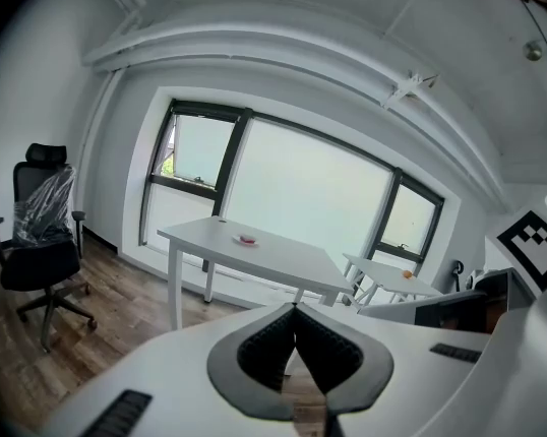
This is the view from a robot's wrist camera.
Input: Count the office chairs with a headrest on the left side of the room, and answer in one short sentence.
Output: There is one office chair with a headrest on the left side.
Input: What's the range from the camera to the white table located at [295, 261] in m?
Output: 0.73 metres
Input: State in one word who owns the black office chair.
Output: Unknown
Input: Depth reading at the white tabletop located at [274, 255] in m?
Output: 0.74 metres
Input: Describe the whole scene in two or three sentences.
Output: This is a bright room with pale walls, a wood-look floor and dark-framed windows, seen through a wide-angle lens. White tables stand near the windows with a few small items on them, and a black office chair partly covered in clear plastic is on the left. Gripper jaws are visible at the bottom of the view, and part of a black-and-white patterned marker shows at the right edge.
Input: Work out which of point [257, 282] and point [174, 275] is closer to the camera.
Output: point [174, 275]
